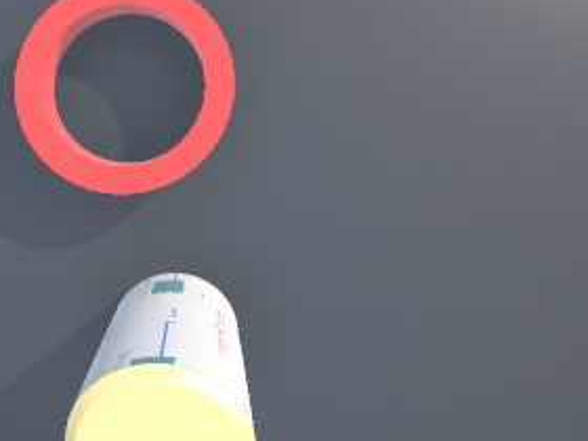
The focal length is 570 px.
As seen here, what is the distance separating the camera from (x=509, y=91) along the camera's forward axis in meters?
0.297

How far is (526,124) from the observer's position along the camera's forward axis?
0.991 feet

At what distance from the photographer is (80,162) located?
24.5 cm

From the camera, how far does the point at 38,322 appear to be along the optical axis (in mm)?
277

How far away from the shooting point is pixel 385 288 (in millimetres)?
304

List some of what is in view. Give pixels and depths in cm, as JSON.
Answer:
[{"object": "can", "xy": [164, 406], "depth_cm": 16.8}]

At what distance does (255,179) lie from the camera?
284 millimetres

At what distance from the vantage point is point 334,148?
287 mm

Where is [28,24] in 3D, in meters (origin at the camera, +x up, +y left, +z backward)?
(0.103, 0.129, -0.252)

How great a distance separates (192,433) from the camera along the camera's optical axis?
17.1 cm

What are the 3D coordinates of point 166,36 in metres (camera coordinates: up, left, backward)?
(0.092, 0.059, -0.265)
